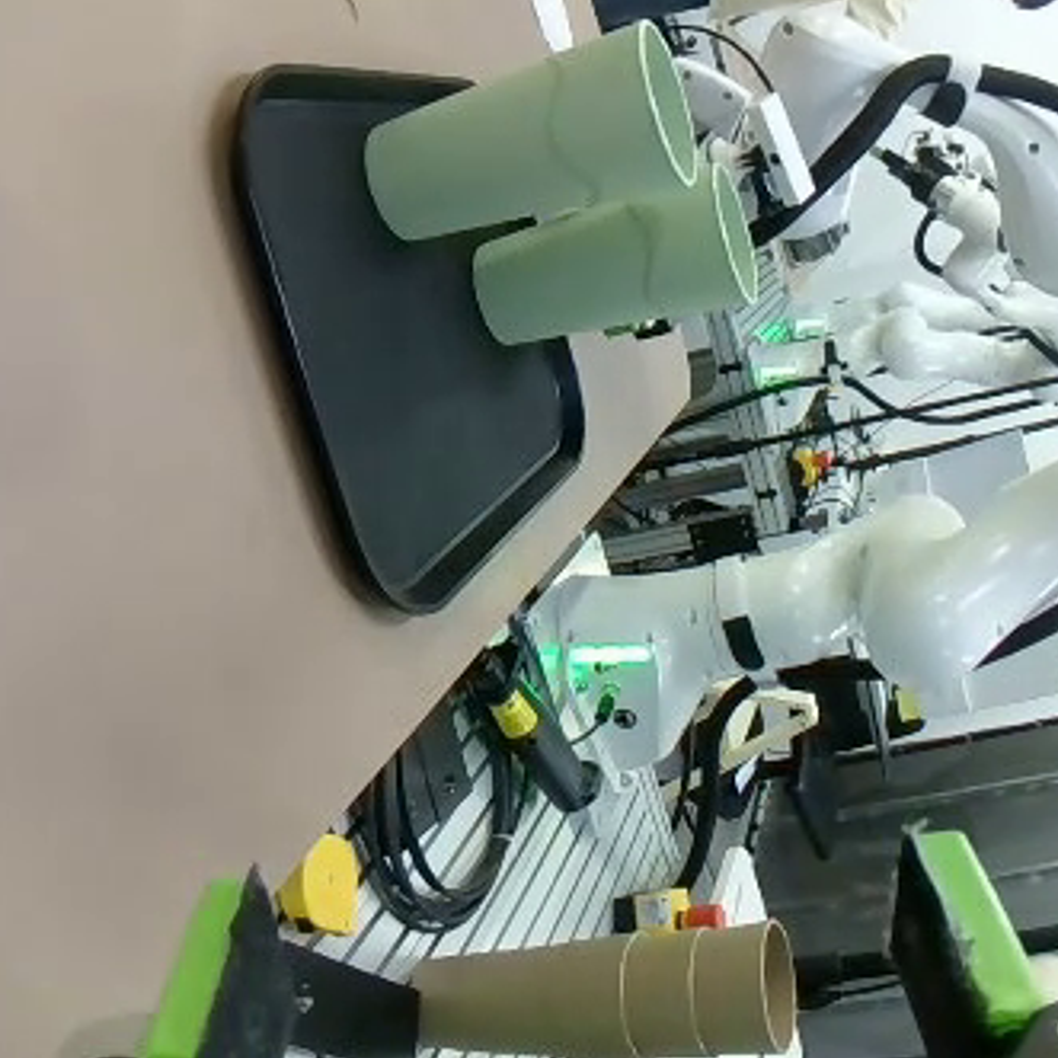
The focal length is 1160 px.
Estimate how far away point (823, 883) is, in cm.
356.2
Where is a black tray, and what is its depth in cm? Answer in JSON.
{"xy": [445, 433], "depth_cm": 62.2}
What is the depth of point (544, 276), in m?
0.66
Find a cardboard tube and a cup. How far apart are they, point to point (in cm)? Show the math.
Cardboard tube: pixel (743, 986), depth ≈ 63.8 cm
Cup: pixel (589, 129), depth ≈ 52.0 cm
Offset across the image ≈ 47.0 cm
Depth offset = 63.8 - 52.0 = 11.8 cm
Distance = √(offset across the image² + depth offset²) = √(47.0² + 11.8²) = 48.5 cm
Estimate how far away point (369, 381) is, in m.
0.54
